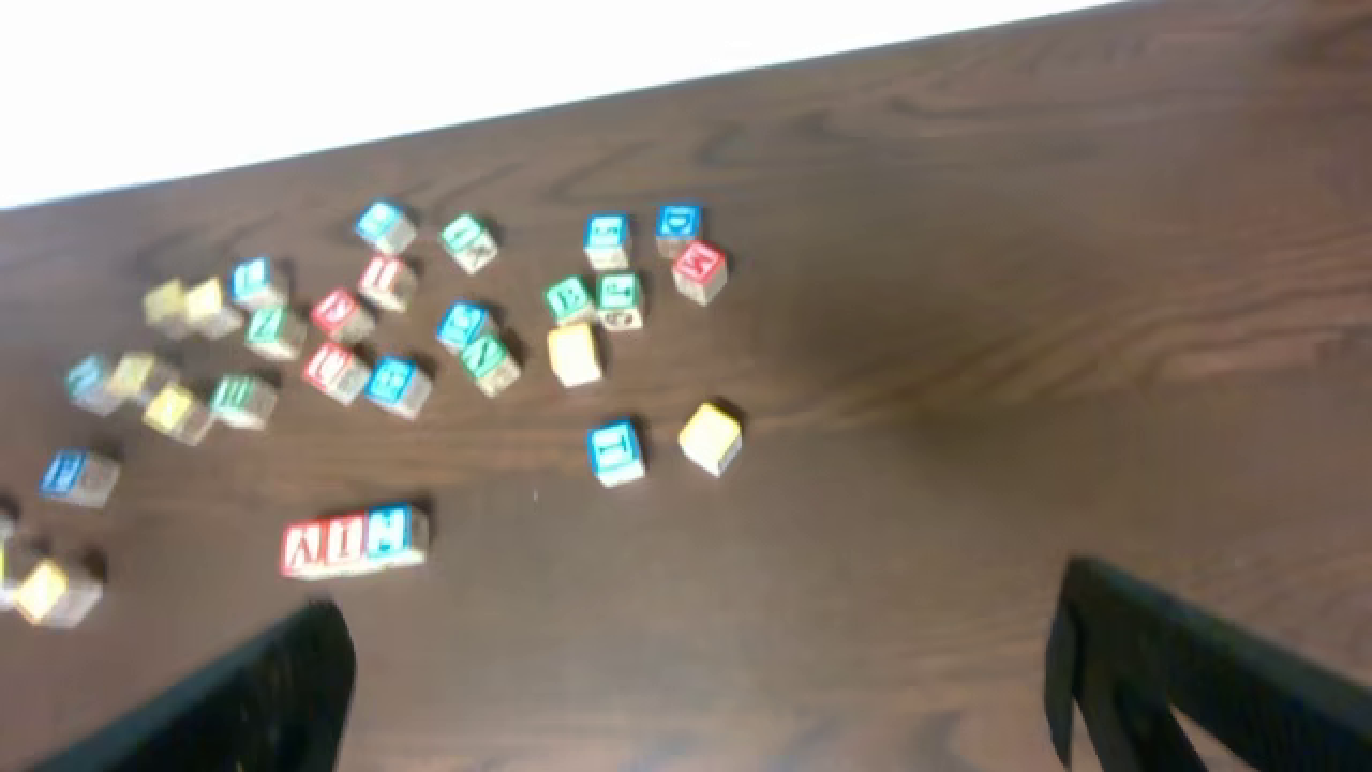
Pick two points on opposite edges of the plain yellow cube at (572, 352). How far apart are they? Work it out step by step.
True size ≈ 4.2 cm
Endpoints: (567, 327), (580, 383)
Apparent size = √((580 − 567)² + (383 − 327)²) = 57 px
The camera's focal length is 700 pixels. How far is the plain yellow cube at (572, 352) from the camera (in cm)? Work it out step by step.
Distance from the camera = focal length × true size / apparent size = 700 × 4.2 / 57 = 51.6 cm
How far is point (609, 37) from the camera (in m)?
0.590
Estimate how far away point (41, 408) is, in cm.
58.1
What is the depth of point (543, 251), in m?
0.575
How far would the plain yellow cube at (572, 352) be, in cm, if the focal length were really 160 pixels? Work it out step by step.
Distance from the camera = focal length × true size / apparent size = 160 × 4.2 / 57 = 11.8 cm
